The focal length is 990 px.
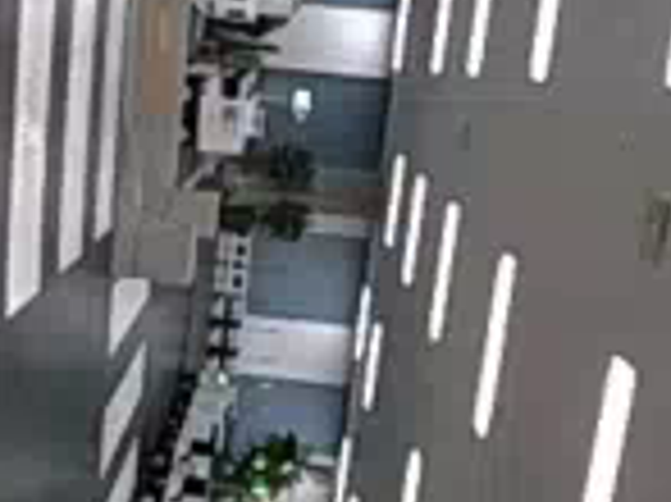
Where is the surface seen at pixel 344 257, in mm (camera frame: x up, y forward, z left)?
(-111, 14781, -87)

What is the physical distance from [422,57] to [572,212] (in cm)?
690.7

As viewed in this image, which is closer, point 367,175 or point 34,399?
point 34,399

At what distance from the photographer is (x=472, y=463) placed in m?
6.978

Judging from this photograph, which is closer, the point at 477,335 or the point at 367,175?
the point at 477,335

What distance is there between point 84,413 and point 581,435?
3.040 m

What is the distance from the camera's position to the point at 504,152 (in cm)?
729.3

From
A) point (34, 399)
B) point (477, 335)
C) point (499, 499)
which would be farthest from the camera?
point (477, 335)

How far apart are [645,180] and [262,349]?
10.851 metres

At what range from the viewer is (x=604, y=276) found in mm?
4851

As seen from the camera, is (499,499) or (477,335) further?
(477,335)

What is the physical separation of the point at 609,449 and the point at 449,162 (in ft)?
17.229

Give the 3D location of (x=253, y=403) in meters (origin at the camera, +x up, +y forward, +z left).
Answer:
(-2.330, 14.950, 1.280)

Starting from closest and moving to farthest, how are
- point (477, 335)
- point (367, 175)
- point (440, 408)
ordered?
1. point (477, 335)
2. point (440, 408)
3. point (367, 175)

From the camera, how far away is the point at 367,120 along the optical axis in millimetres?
14397

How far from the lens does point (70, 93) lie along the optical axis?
4.903m

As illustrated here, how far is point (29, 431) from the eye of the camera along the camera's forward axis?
15.451 feet

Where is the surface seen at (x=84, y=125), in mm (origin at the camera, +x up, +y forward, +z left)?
(687, 5322, 1379)

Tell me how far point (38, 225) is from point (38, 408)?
3.270 feet

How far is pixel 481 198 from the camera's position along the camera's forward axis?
790.8cm

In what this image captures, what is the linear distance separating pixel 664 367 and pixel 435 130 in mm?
6568

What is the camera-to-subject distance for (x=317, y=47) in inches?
560.71

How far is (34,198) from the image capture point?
4410mm
